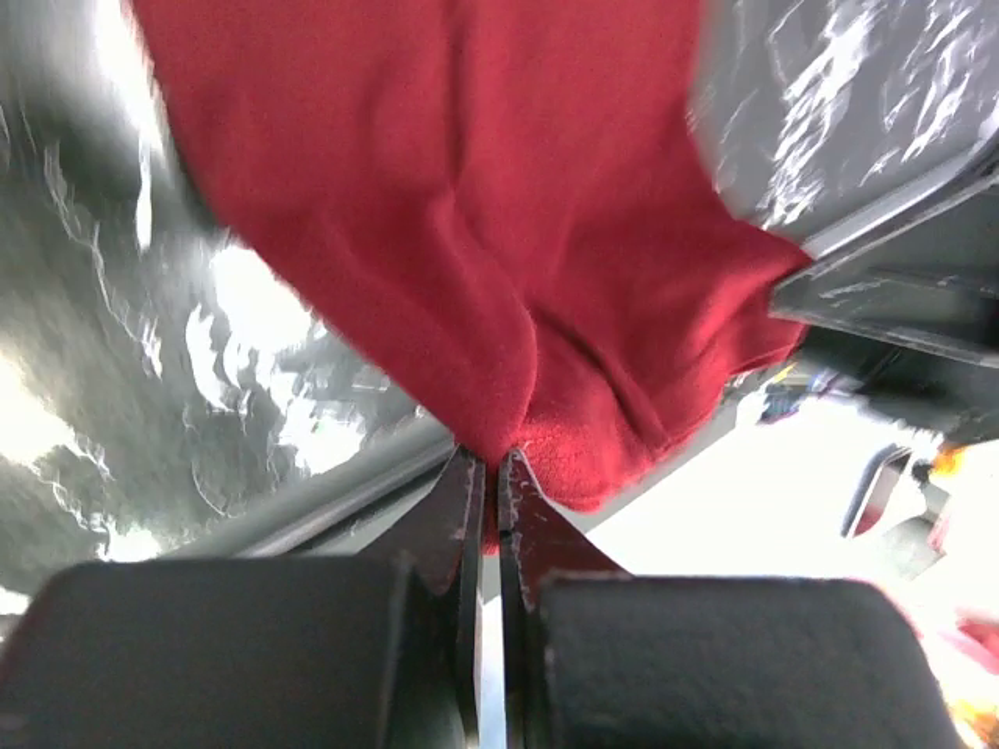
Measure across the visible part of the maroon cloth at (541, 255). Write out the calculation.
Physical span ≈ 20.8 cm
Edges: (261, 255), (803, 255)
Span in pixels = 803 − 261 = 542 px
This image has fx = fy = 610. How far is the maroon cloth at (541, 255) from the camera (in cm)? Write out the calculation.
Depth = focal length × physical span / span in pixels = 610 × 20.8 / 542 = 23.4 cm
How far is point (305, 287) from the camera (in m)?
0.21
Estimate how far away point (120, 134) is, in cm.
17.7
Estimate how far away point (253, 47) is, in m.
0.18
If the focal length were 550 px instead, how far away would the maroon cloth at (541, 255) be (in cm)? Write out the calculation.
Depth = focal length × physical span / span in pixels = 550 × 20.8 / 542 = 21.1 cm
